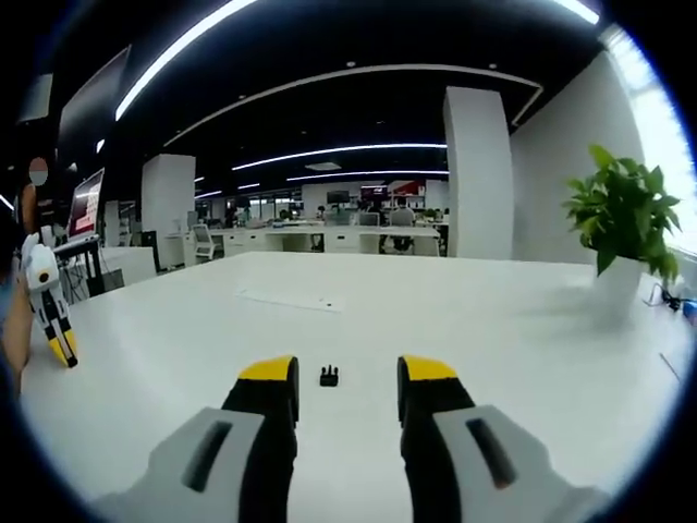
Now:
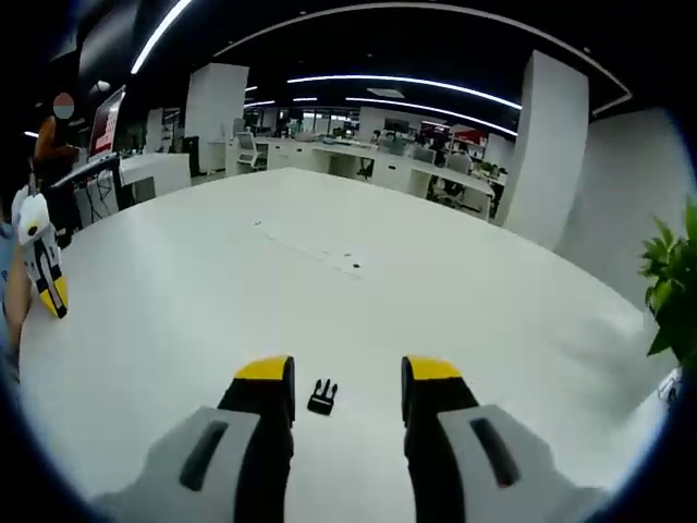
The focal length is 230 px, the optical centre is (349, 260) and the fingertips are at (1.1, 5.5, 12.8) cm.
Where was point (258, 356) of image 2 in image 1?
[260, 359]
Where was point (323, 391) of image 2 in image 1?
[328, 372]
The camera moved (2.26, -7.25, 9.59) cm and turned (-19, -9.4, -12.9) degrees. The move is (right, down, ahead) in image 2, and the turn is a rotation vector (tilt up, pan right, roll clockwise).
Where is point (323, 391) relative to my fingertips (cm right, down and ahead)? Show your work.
In image 1: (328, 372)
Lens distortion: significant, but it mostly cancels in the depth
Without the rotation = (328, 372) rotated by (19, 9.4, 12.9) degrees = (352, 285)
Parallax in y = 285 − 391 = -106 px
Pixels from centre = 285 − 260 = 25 px
Depth = (focal length × move down − pixels from centre × move ahead) / parallax = (230 × (-7.25) − 25 × 9.59) / (-106) = (-1667.5 − 239.75) / (-106) = -1907.25 / (-106) = 18.0 cm
Right of the camera ≈ -2.3 cm
Down from the camera ≈ 11.7 cm
From the fingertips = (right, down, depth) − fingertips = (-2.3, 11.7, 18.0) − (1.1, 5.5, 12.8) = (-3.4, 6.2, 5.2) cm
Would closing now pinch that exact spot? no
